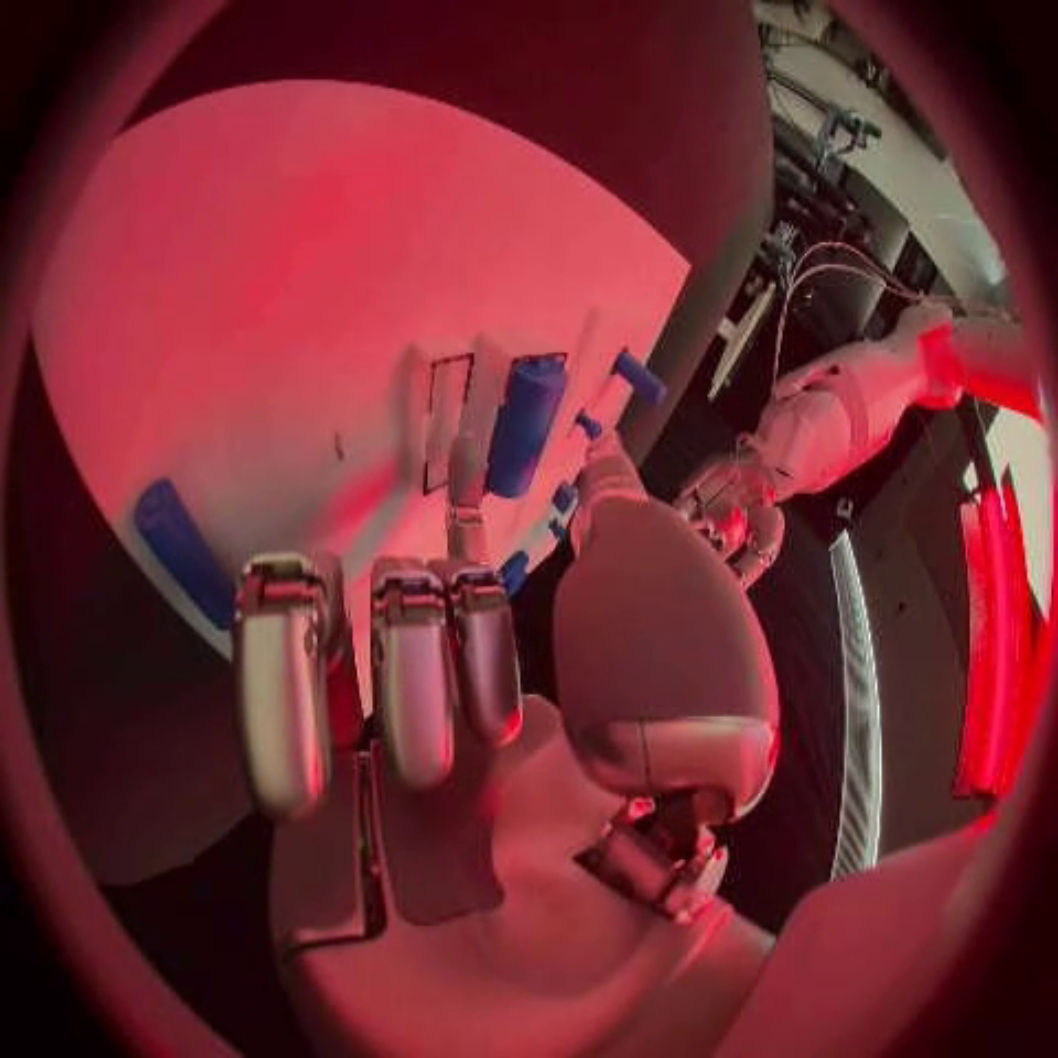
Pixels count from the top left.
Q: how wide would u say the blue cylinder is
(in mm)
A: 27
